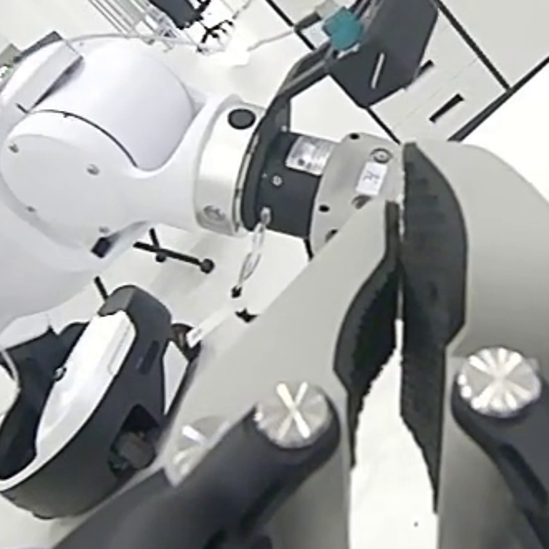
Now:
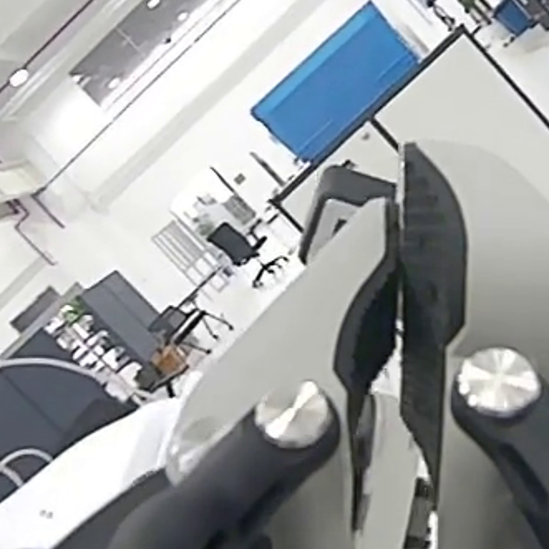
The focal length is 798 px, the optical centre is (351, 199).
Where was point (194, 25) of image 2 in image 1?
out of view
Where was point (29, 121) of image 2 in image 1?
out of view
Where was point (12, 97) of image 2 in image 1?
out of view
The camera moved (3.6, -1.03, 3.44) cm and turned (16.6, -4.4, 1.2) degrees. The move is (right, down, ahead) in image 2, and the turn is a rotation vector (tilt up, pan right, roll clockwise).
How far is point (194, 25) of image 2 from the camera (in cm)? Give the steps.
Same point in image 1: out of view, so can't triangulate
Estimated depth: about 623.1 cm
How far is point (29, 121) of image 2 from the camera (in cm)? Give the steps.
Same point in image 1: out of view, so can't triangulate
Estimated depth: about 633.4 cm
